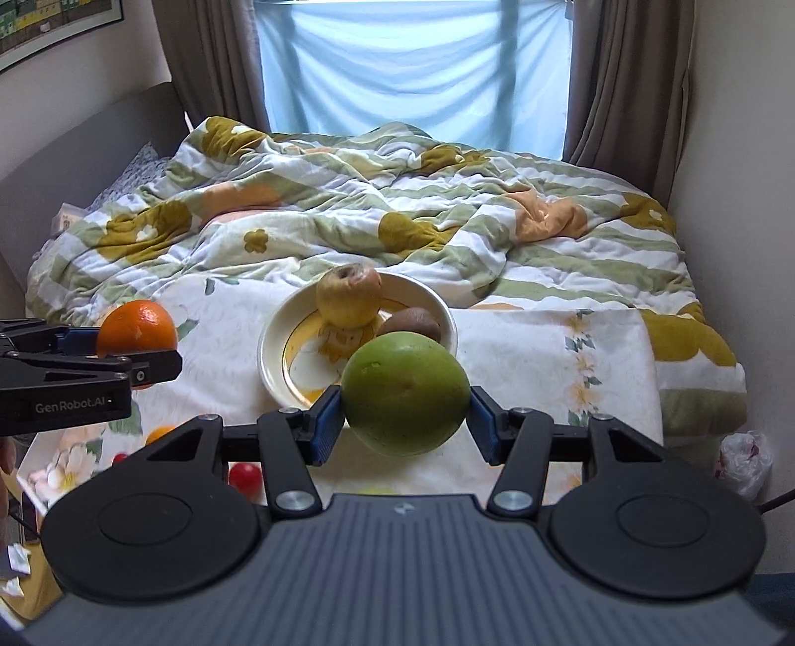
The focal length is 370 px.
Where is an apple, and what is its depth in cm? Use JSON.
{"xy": [349, 290], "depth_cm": 36.3}
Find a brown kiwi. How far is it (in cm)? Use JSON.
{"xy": [412, 319], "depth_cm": 35.7}
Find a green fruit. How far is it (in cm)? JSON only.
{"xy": [404, 389], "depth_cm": 11.5}
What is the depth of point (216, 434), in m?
0.079
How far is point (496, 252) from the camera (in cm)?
77.0
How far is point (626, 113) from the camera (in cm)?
101.5
